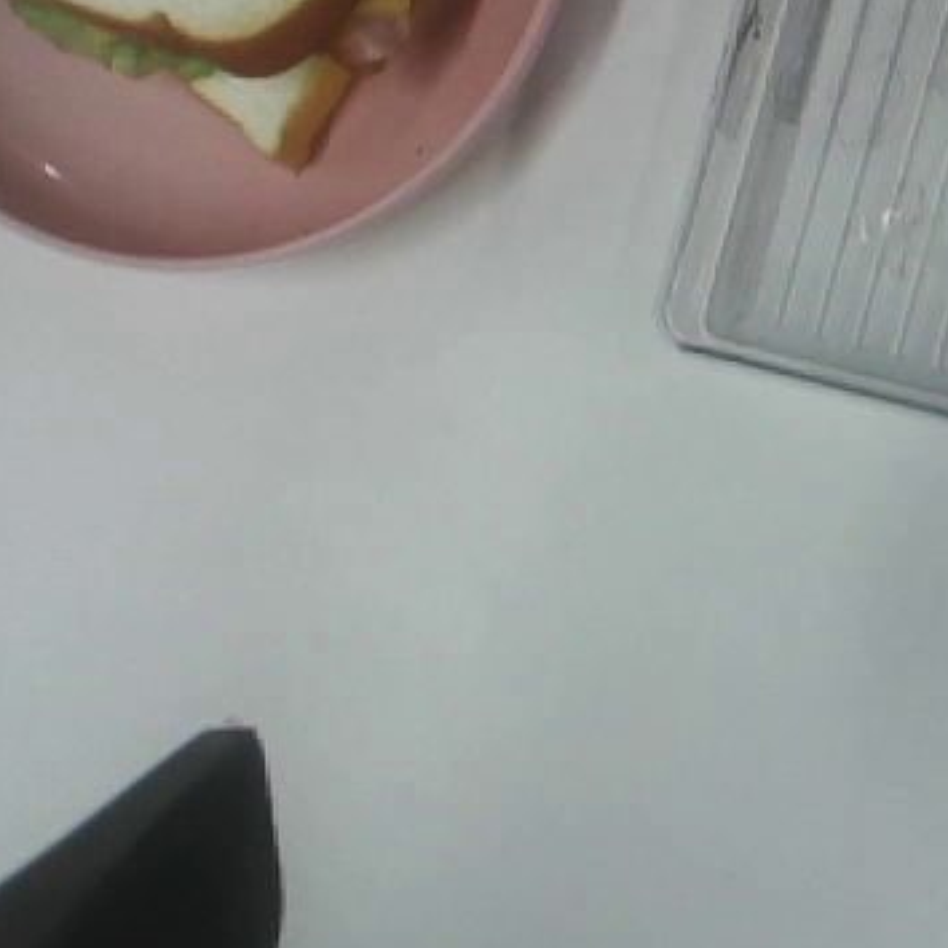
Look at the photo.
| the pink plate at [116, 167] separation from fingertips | 30.3 centimetres |
